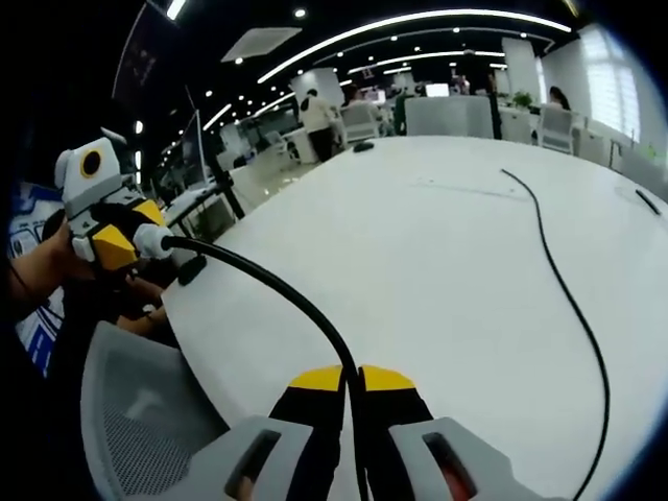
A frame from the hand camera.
Q1. Given point (224, 148) and point (265, 243), return the one farther from the camera.
(1) point (224, 148) (2) point (265, 243)
A1. 1

Q2. How much more distant than point (163, 232) is point (264, 78)?
(1) 210.2 cm (2) 383.3 cm (3) 115.3 cm
A2. 2

Q3. Which sits closer to the camera, point (286, 124) or point (474, 108), in this frame?
(1) point (474, 108) (2) point (286, 124)
A3. 1

Q4. If I'm looking through this camera, how far away is point (261, 244)?
(1) 47.3 cm (2) 10.0 cm (3) 28.2 cm (4) 16.7 cm
A4. 1

Q5. Taking depth into account, what's the distance between point (163, 232) and point (264, 78)?
(1) 627.1 cm (2) 1002.0 cm
A5. 1

